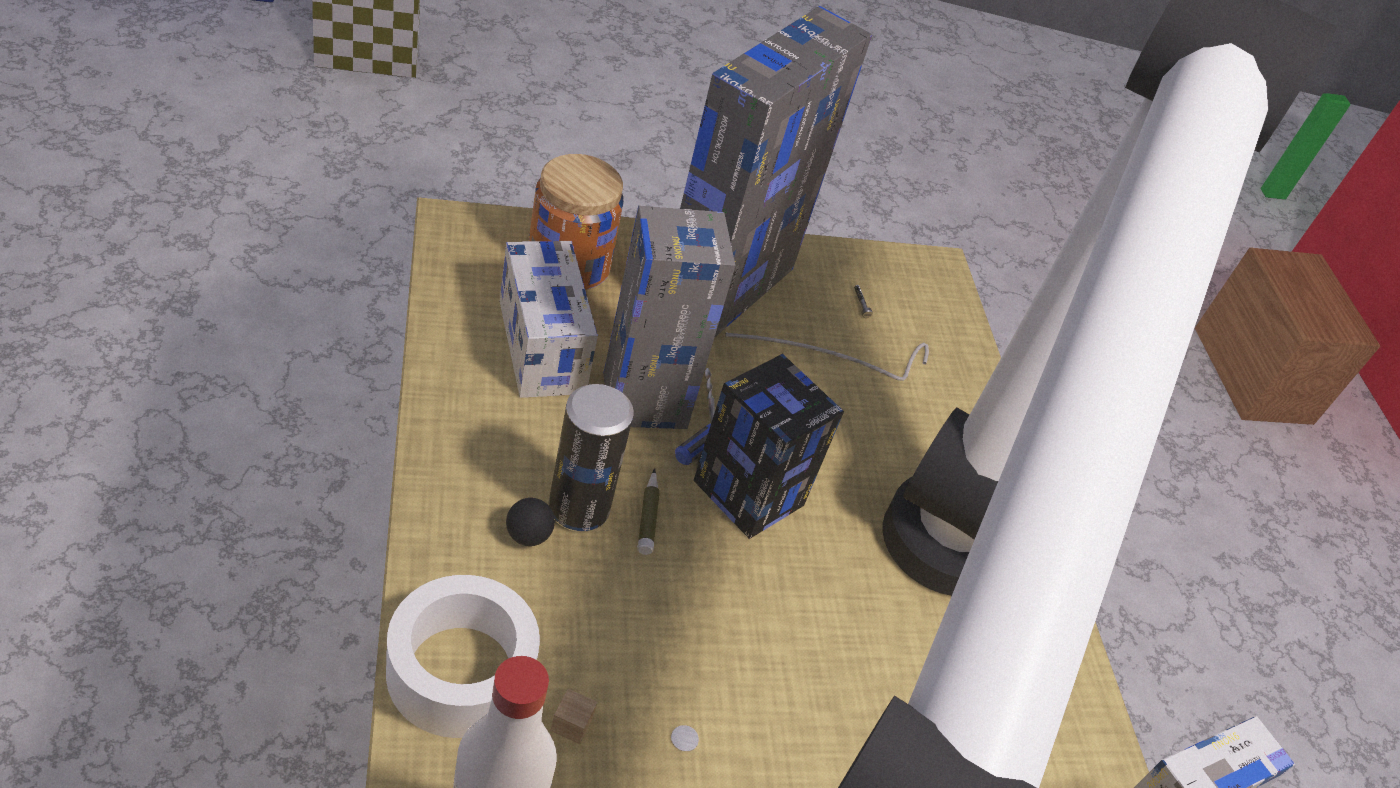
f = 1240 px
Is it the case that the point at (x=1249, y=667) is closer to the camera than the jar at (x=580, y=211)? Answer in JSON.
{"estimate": false}
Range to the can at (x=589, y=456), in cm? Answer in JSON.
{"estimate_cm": 97.4}
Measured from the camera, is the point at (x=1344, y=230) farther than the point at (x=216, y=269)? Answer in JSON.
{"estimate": true}
